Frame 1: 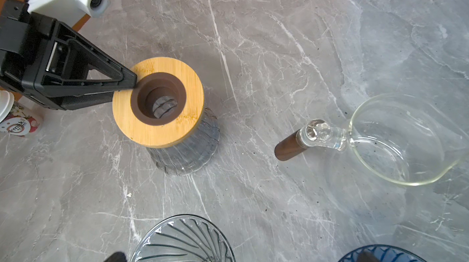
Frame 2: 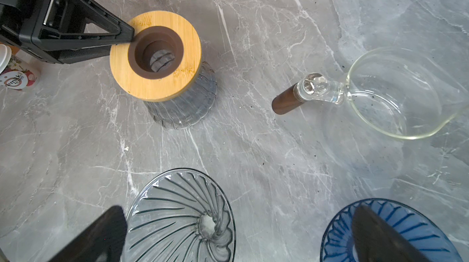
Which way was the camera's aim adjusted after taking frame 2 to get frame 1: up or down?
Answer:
up
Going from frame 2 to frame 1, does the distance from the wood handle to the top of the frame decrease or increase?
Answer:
increase
